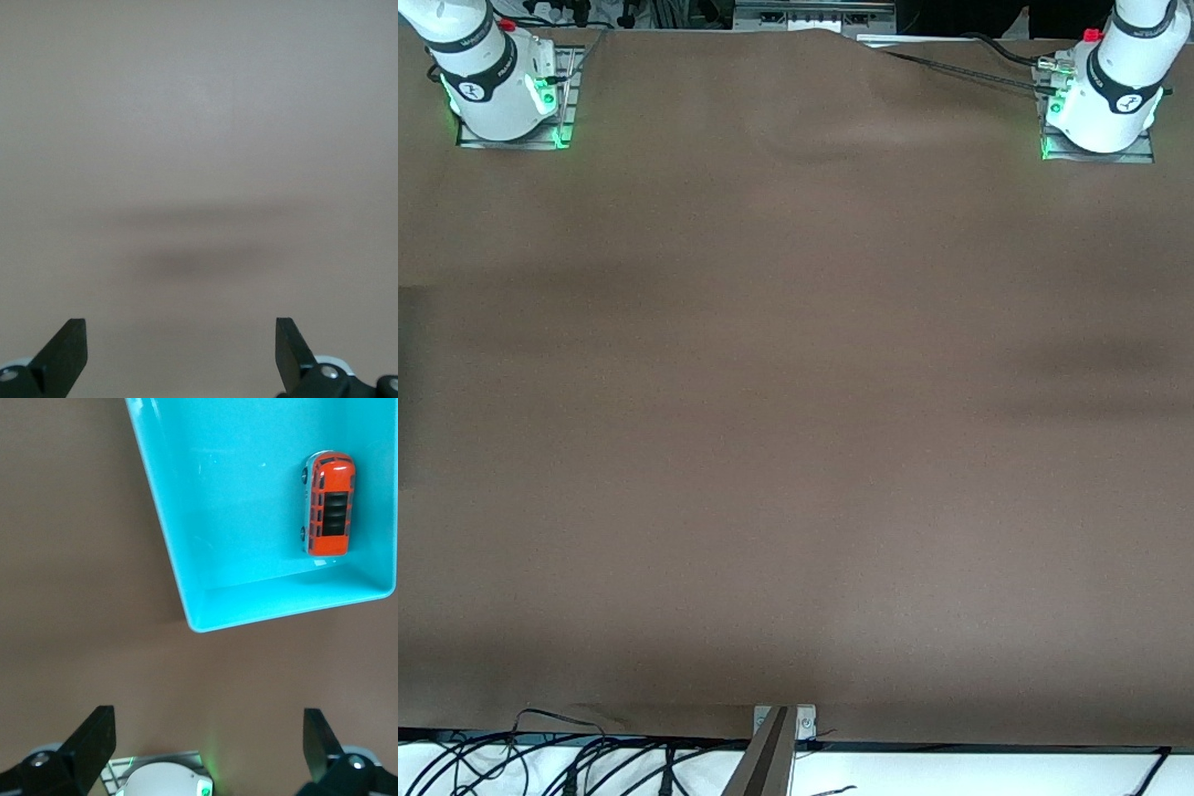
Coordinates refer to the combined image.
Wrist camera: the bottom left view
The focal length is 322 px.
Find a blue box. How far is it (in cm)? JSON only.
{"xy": [231, 506], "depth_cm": 42.1}
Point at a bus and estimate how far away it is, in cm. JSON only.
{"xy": [329, 504], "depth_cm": 37.3}
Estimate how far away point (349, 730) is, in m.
0.593
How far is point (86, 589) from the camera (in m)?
0.453
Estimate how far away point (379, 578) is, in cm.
39.0
